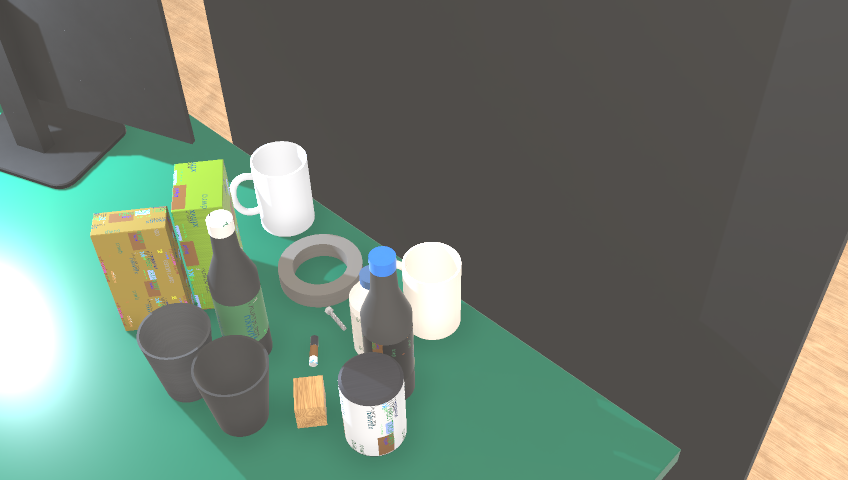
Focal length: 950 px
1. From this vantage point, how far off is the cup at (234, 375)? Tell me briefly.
It's about 1.16 m away.
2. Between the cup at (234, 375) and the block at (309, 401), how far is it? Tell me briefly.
Approximately 0.10 m.
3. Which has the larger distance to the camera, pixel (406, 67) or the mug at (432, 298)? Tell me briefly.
I'd go with pixel (406, 67).
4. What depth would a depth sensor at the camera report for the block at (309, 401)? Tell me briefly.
It's about 1.13 m away.
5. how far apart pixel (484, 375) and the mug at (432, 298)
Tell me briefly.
approx 0.12 m
